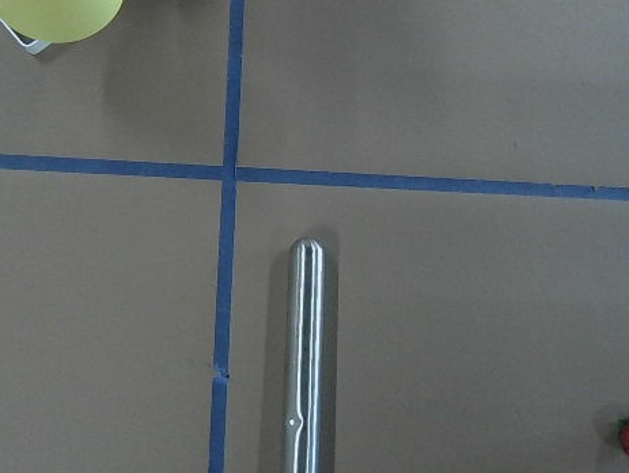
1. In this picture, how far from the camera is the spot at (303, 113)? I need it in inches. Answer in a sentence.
The distance from the camera to the spot at (303, 113) is 17.3 inches.
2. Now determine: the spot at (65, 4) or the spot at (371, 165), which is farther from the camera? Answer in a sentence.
Of the spot at (65, 4) and the spot at (371, 165), the one with the larger depth is the spot at (371, 165).
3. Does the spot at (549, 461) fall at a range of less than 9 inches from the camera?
No
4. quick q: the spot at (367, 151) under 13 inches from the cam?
No
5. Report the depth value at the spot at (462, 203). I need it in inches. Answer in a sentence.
The spot at (462, 203) appears at a camera distance of 17.7 inches.
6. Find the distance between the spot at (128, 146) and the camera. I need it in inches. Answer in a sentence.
The spot at (128, 146) has a depth from the camera of 16.7 inches.
